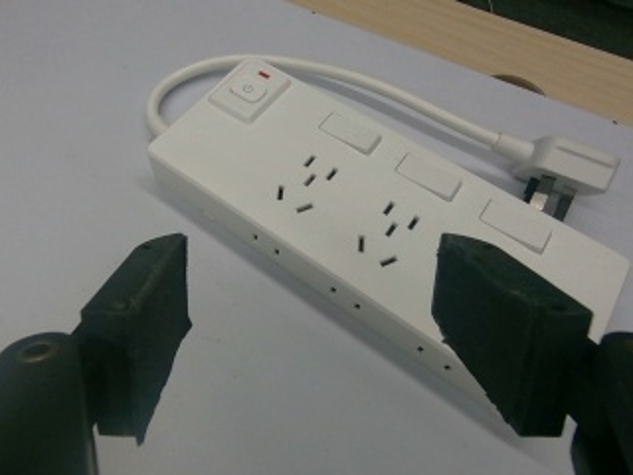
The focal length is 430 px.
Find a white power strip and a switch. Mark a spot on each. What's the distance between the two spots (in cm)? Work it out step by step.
White power strip: pixel (323, 189), depth ≈ 19.8 cm
Switch: pixel (347, 131), depth ≈ 21.2 cm
Offset in the image plane ≈ 3.3 cm
Depth offset = 21.2 - 19.8 = 1.4 cm
Total distance = sqrt(offset in the image plane^2 + depth offset^2) = sqrt(3.3^2 + 1.4^2) = 3.6 cm
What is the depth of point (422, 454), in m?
0.169
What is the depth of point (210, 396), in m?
0.178
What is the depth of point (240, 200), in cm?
19.5
